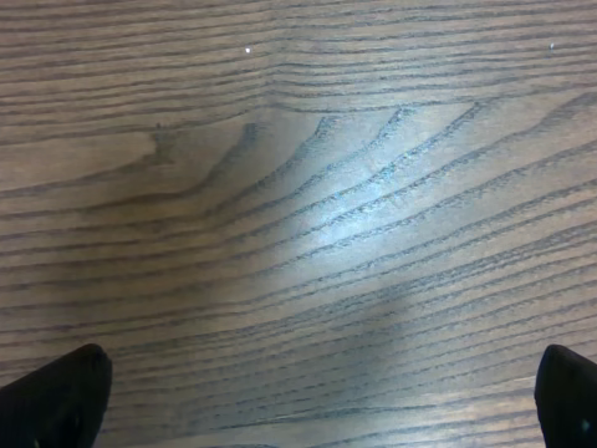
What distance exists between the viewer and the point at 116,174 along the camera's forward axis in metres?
0.160

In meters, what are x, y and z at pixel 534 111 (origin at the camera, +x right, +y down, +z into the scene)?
(0.099, -0.047, 0.165)

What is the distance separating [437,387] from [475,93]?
0.124m

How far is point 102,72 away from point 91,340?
0.344 feet

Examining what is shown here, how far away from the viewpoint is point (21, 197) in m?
0.160

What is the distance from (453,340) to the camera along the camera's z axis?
0.549 ft

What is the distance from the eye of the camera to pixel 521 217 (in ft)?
0.546

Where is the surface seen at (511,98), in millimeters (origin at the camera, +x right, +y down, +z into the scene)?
(89, -52, 165)

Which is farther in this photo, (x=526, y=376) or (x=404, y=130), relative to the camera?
(x=404, y=130)

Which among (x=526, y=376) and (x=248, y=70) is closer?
(x=526, y=376)

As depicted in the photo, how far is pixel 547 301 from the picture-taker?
16.8 centimetres

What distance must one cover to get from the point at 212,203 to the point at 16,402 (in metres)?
0.102

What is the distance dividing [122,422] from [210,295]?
62 mm

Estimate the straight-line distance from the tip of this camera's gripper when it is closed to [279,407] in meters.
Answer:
0.082

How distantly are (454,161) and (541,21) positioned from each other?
70 mm

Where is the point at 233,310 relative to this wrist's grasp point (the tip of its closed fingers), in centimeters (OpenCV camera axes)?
(-2.9, 0.1, 6.9)

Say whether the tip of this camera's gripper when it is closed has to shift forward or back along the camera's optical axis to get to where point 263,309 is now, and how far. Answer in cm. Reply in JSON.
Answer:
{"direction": "forward", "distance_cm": 6.9}

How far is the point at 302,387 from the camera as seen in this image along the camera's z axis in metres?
0.166

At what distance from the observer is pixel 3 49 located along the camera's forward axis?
158 millimetres

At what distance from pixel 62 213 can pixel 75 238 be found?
0.011 m

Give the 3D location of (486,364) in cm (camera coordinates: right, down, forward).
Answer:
(8.1, 6.0, 16.8)

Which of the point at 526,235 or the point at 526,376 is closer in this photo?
the point at 526,376

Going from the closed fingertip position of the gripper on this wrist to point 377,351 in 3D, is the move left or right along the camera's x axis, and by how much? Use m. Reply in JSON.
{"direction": "right", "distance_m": 0.030}

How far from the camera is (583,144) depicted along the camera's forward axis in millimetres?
166

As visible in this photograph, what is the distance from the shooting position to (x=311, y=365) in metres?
0.165
